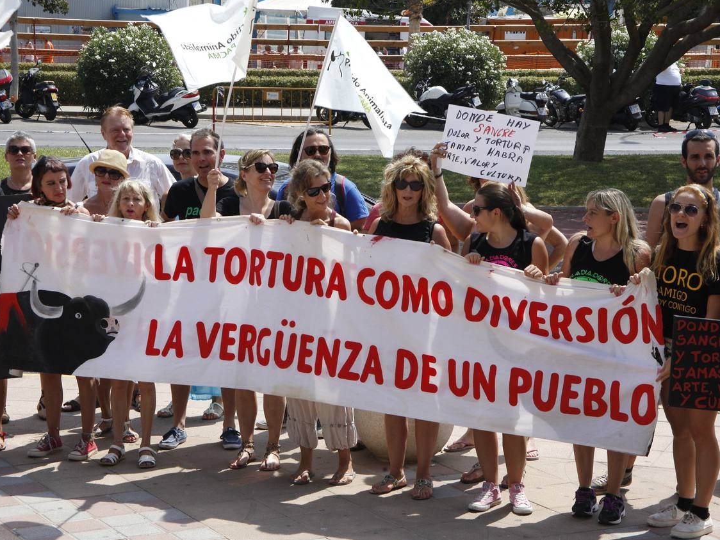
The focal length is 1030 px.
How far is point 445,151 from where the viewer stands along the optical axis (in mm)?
6572

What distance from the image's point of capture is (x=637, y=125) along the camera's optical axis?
2568cm

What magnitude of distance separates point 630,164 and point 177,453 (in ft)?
42.5

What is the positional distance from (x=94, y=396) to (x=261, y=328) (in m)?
1.18

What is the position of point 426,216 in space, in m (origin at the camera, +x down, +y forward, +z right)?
(-0.30, 5.72, 0.37)

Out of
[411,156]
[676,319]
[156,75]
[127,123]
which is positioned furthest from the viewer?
[156,75]

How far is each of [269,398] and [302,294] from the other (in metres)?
0.69

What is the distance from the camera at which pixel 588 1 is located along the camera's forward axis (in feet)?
58.6

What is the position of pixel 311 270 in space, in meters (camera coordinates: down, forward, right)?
(0.00, 5.80, -0.27)

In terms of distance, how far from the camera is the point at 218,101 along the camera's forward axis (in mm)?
28625

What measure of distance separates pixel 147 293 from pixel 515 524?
247 centimetres

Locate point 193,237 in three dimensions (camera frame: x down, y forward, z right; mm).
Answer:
(-190, 5998, -970)

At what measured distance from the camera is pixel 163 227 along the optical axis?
6014mm

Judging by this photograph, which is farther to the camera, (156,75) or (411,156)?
(156,75)

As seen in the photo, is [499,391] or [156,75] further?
[156,75]

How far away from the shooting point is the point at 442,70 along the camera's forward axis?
1062 inches

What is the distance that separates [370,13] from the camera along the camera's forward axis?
60.9 feet

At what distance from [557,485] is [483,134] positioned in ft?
7.27

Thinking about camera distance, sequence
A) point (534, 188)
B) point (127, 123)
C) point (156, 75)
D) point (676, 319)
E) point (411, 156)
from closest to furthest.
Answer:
point (676, 319), point (411, 156), point (127, 123), point (534, 188), point (156, 75)

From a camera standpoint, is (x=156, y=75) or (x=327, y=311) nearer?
(x=327, y=311)

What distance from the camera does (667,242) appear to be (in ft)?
17.1

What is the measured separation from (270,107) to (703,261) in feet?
86.5

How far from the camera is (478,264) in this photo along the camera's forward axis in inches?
217
